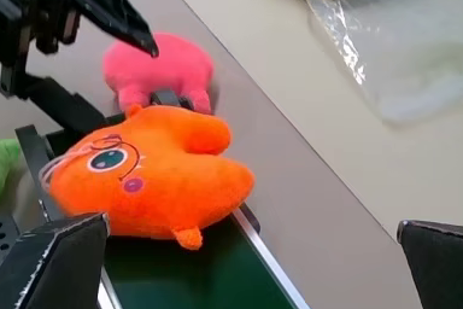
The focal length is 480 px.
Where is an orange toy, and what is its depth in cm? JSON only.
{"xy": [151, 170], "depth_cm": 25.6}
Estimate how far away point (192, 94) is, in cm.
40.6
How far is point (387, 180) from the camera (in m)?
0.40
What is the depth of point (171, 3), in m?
0.54
